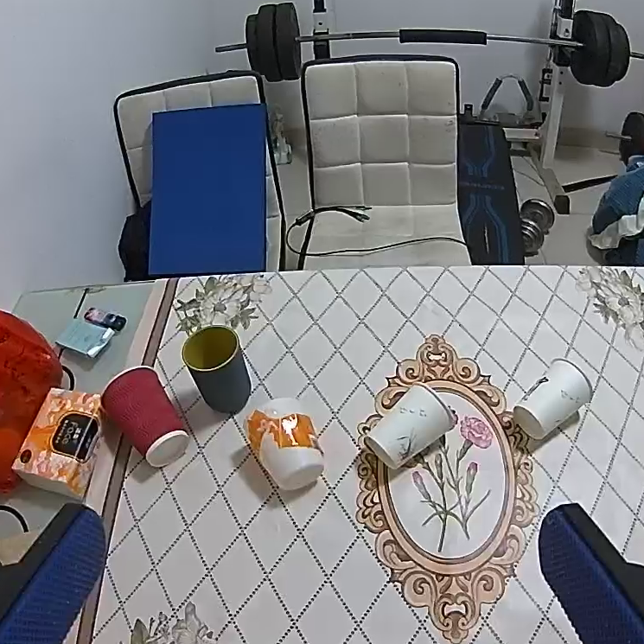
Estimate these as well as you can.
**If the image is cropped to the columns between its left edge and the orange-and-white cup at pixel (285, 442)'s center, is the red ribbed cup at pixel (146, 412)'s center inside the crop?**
yes

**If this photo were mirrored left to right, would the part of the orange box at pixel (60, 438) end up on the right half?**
yes

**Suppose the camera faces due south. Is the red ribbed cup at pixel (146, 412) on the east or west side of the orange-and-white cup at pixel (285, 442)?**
east

